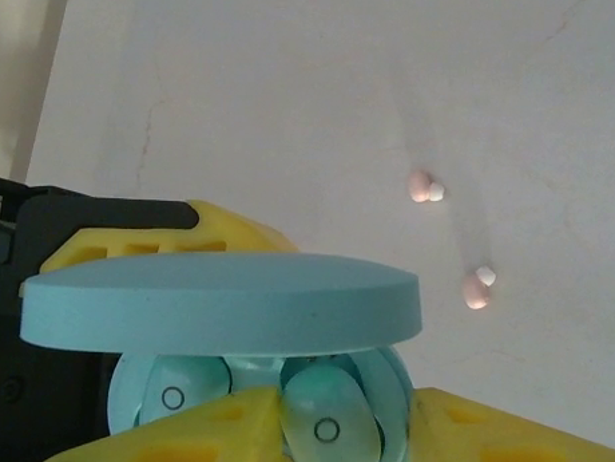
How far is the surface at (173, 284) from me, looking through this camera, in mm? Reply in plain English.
In camera coordinates, the surface at (173, 284) has a depth of 71 millimetres.
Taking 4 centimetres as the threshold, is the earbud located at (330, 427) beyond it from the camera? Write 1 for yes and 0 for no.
1
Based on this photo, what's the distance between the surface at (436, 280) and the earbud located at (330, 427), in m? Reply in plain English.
The vector from the surface at (436, 280) to the earbud located at (330, 427) has a length of 0.272 metres.
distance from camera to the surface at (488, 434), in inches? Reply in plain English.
The camera sees the surface at (488, 434) at a depth of 2.8 inches.
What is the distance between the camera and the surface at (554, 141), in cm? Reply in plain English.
From the viewpoint of this photo, the surface at (554, 141) is 31.0 centimetres away.
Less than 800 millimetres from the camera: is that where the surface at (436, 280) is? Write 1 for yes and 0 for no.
1
